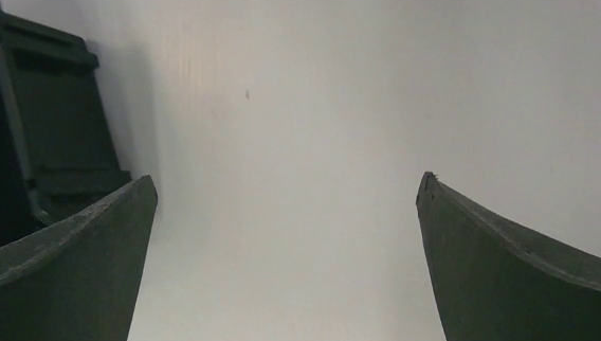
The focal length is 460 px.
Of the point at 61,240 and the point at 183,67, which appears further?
the point at 183,67

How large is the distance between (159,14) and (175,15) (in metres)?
0.013

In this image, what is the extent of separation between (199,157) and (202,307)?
0.093 m

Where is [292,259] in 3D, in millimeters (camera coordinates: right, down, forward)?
(-5, 50, 265)

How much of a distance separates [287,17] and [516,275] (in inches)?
8.29

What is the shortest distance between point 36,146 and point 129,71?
0.277ft

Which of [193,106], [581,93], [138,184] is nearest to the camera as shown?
[138,184]

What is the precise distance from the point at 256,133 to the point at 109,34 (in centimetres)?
13.4

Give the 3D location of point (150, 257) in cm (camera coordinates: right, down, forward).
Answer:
(-9.7, 5.6, 29.9)

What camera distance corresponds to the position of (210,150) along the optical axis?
28.2 centimetres

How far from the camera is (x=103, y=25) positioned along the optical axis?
309 millimetres

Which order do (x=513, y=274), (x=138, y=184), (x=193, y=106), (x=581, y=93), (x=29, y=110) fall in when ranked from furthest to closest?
1. (x=193, y=106)
2. (x=29, y=110)
3. (x=581, y=93)
4. (x=138, y=184)
5. (x=513, y=274)

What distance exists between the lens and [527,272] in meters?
0.084

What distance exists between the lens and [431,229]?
0.451 ft

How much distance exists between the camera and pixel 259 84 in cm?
26.8

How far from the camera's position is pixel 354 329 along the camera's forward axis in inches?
9.99

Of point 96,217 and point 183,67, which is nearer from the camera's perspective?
point 96,217

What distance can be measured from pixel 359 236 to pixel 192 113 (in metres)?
0.128

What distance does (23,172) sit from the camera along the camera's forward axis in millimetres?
236

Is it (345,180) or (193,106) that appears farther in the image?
(193,106)

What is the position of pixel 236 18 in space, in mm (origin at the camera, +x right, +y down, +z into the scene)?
(-39, -93, 272)

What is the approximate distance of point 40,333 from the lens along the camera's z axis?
81 mm

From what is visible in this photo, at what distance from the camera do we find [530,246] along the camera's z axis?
9.2 cm
